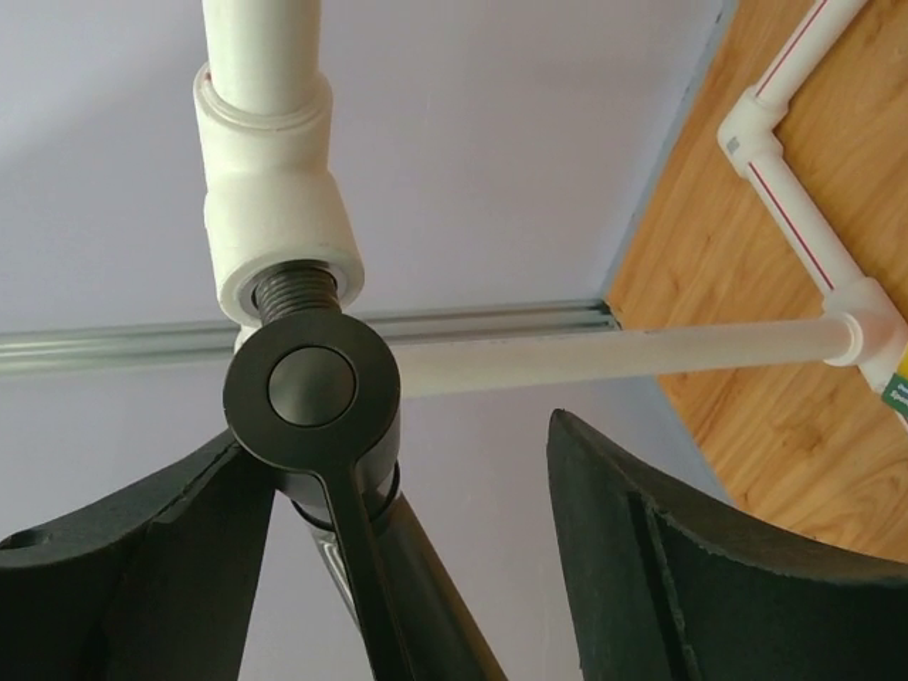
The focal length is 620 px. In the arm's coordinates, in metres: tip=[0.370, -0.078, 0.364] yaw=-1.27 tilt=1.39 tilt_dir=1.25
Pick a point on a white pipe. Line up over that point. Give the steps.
White pipe: pixel (545, 361)
Spot straight below the gripper: right of the image
Gap right in the image ≈ -0.145 m
Gap up in the image ≈ -0.037 m
Image right, in the arm's axes = (cos(yaw), sin(yaw)) = (cos(-1.27), sin(-1.27)) = (0.296, -0.955)
Image up, in the arm's axes = (-sin(yaw), cos(yaw)) = (0.955, 0.296)
Move = gap right × image right + gap up × image up = -0.145 × (0.296, -0.955) + (-0.037) × (0.955, 0.296) = (-0.078, 0.128) m
Target = tip + move = (0.370, -0.078) + (-0.078, 0.128) = (0.292, 0.050) m
Distance to move = √((-0.078)² + 0.128²) = 0.150 m
Already lined up (within 0.02 m)? 0.150 ≥ 0.02, so no
